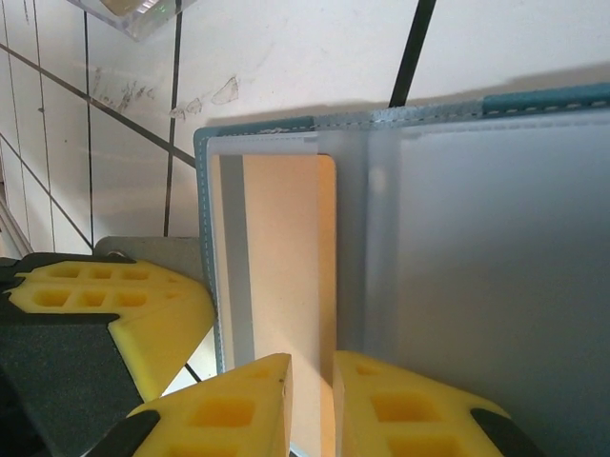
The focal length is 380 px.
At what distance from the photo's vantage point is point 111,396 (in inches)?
4.71

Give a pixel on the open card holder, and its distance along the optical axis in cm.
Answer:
[496,239], 6.7 cm

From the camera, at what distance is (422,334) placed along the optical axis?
8.0 centimetres

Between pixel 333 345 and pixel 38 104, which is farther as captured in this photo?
pixel 38 104

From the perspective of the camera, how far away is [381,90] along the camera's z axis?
0.281 feet

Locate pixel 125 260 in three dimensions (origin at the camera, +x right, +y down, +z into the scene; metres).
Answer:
(-0.076, 0.012, 0.158)

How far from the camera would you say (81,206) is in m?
0.258

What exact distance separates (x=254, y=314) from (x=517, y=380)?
0.073 meters

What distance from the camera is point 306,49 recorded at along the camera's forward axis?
0.099m

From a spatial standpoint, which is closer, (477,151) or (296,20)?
(477,151)

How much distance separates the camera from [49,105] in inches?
10.70

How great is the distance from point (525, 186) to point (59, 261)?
0.517 feet

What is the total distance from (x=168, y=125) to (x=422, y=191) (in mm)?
120

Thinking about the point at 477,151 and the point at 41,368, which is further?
the point at 41,368

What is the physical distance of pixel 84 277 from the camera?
5.50 inches

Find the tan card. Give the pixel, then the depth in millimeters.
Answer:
(287,258), 101 millimeters

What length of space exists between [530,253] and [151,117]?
157mm

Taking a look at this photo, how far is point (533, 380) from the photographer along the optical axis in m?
0.067

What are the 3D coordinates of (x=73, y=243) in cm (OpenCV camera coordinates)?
(-17.7, 0.8, 28.6)
